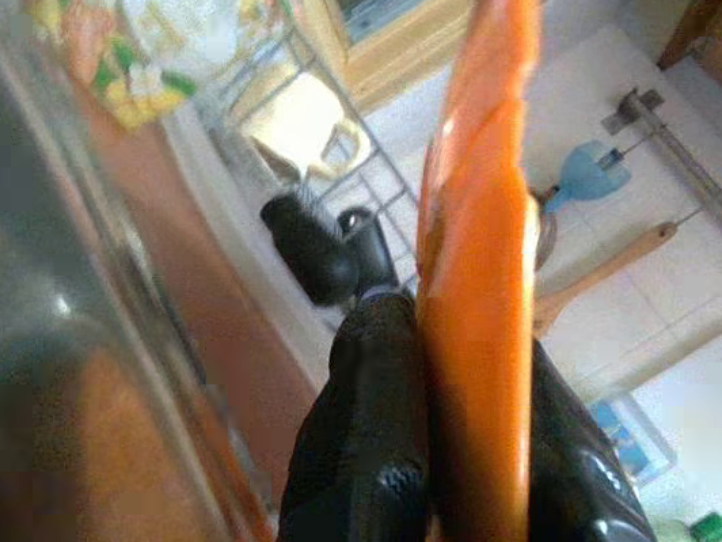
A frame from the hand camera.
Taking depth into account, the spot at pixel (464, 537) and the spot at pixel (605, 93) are 998 mm apart.
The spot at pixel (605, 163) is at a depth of 868 mm.
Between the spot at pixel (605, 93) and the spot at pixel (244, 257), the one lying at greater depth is the spot at pixel (605, 93).
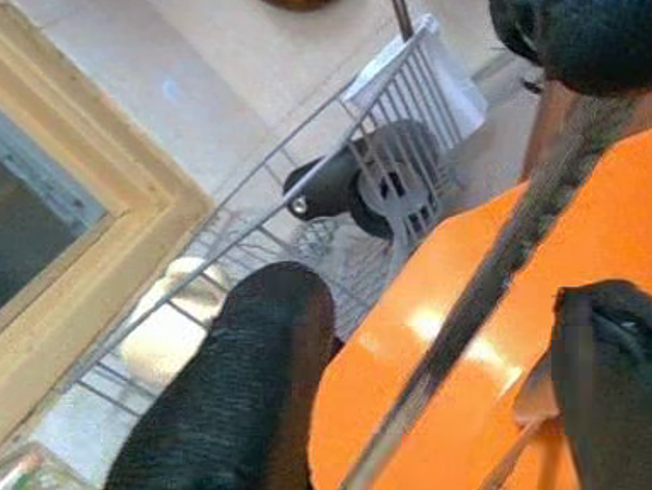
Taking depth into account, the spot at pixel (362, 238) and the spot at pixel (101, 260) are 282 mm apart.
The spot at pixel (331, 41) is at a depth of 787 mm.
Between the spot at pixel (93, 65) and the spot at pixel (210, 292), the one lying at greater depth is the spot at pixel (93, 65).
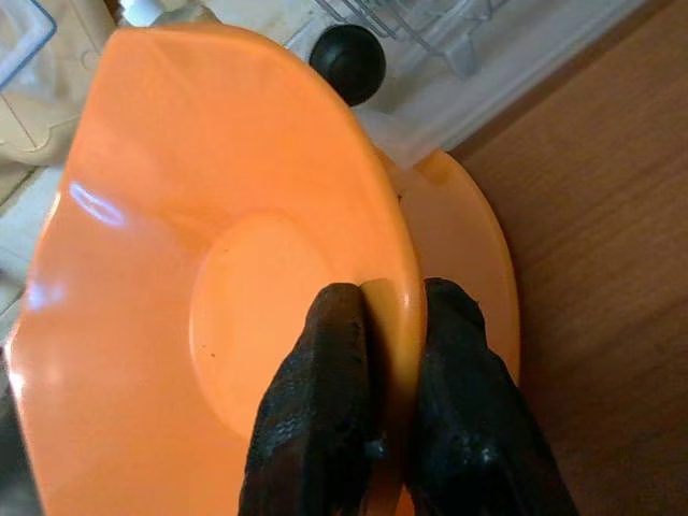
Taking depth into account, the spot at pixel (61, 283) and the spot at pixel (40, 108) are 377 mm apart.
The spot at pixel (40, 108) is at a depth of 468 mm.
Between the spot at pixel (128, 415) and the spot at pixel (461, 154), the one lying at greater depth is the spot at pixel (461, 154).
